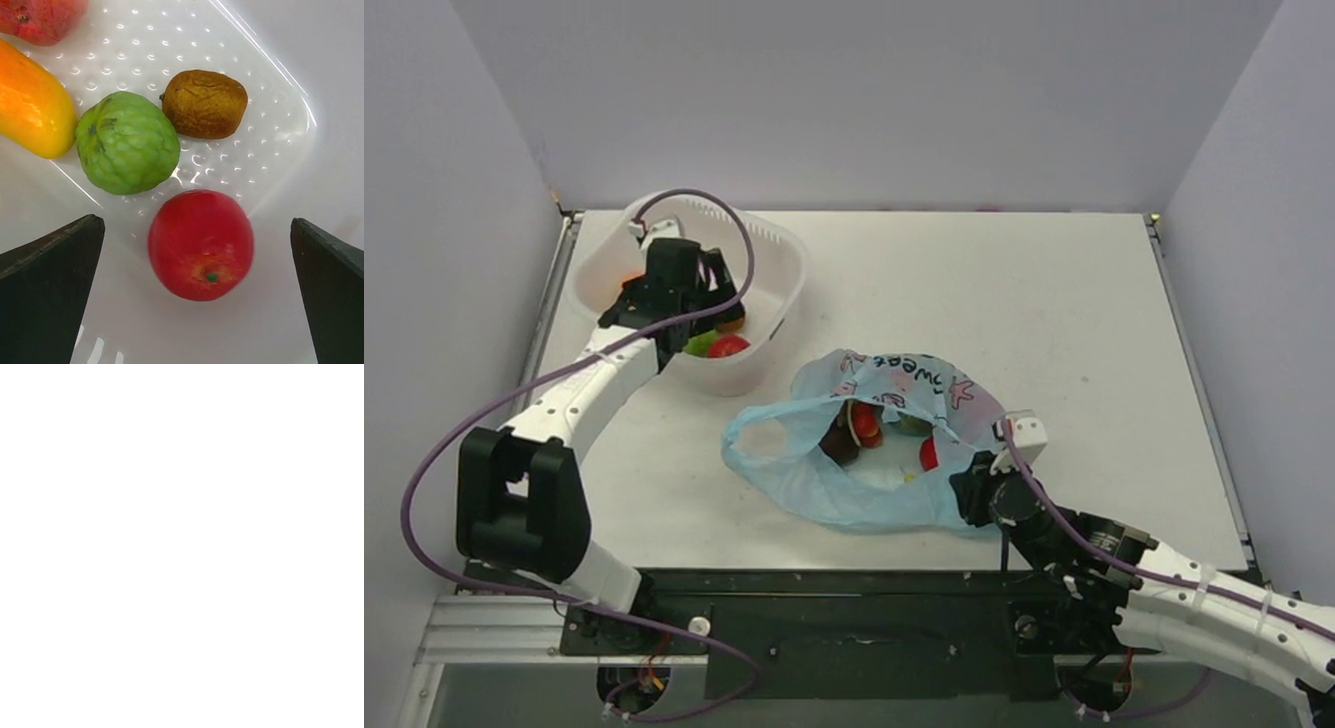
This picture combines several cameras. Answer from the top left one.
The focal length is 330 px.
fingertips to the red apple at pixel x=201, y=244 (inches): 2.1
